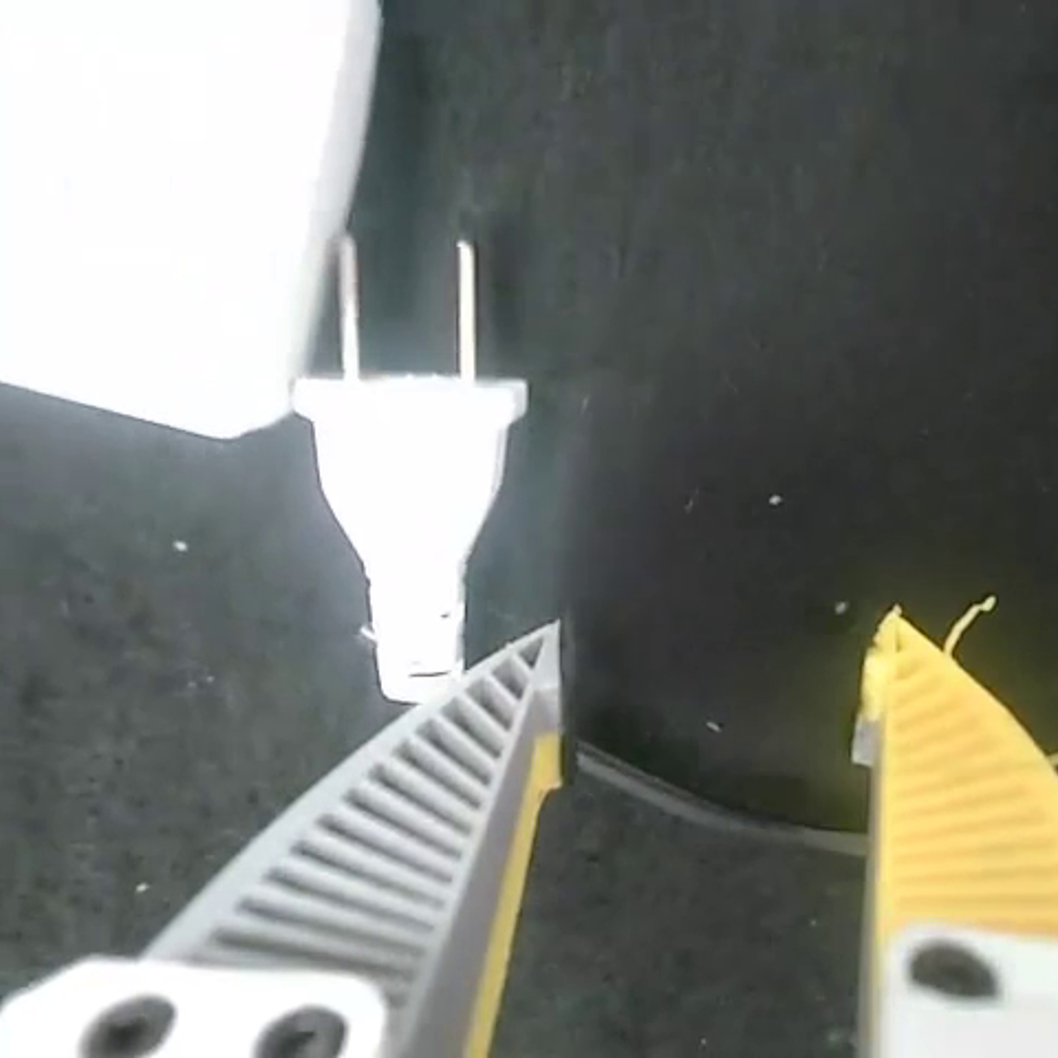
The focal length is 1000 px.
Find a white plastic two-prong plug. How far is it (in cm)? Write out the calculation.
Position in the image: (413, 446)
Endpoints: (315, 443), (497, 488)
Size in pixels = √((497 − 315)² + (488 − 443)²) = 187 px
Physical size ≈ 2.0 cm
Distance = focal length × physical size / size in pixels = 1000 × 2.0 / 187 = 10.7 cm
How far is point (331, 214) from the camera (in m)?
0.101
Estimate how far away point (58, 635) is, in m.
0.128
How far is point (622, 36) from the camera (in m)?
0.114
